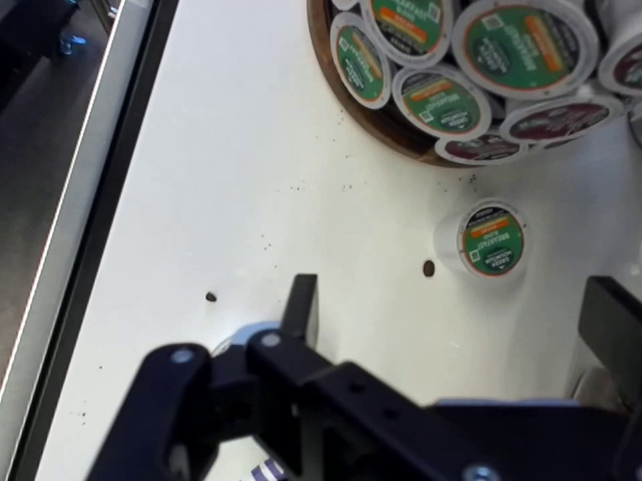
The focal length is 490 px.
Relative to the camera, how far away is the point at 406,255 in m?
0.312

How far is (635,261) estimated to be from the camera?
34.7cm

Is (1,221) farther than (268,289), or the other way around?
(1,221)

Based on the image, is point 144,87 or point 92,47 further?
point 92,47

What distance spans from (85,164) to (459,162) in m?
0.235

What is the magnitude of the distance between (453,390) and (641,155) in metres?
0.226

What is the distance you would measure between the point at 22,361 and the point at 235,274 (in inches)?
5.71

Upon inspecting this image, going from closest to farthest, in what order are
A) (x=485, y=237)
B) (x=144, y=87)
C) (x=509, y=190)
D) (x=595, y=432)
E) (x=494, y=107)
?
(x=595, y=432), (x=494, y=107), (x=485, y=237), (x=144, y=87), (x=509, y=190)

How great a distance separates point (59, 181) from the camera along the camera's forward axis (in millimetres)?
1068

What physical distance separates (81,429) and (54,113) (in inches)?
38.43

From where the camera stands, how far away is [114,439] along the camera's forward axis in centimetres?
8.7

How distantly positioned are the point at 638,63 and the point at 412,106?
107 millimetres

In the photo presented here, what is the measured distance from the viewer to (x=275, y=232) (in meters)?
0.296

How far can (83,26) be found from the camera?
108.5 centimetres

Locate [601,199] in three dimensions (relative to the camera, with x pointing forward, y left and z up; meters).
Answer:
(0.343, -0.204, 0.030)

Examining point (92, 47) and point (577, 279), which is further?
point (92, 47)

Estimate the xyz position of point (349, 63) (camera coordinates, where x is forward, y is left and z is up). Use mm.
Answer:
(264, -16, 95)

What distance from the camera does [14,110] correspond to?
1056mm

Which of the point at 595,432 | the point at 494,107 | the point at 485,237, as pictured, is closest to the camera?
the point at 595,432

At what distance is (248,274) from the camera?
0.957 ft

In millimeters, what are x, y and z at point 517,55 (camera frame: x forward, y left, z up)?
(171, -70, 66)

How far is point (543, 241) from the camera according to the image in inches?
13.07

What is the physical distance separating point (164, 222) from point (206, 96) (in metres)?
0.077
